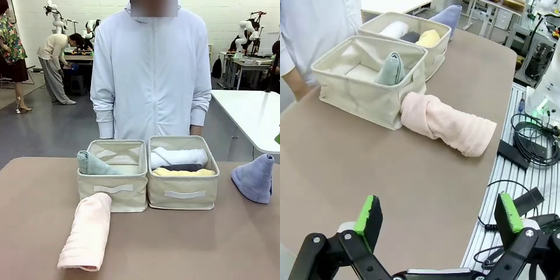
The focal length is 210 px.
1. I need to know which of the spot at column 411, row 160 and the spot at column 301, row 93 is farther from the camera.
the spot at column 301, row 93
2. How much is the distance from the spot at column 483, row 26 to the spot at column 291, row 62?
roughly 236.0 cm
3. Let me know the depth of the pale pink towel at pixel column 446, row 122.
roughly 48.6 cm
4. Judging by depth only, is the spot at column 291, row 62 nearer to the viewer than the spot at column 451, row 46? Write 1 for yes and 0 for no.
1
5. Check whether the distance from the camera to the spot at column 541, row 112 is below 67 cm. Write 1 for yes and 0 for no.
0
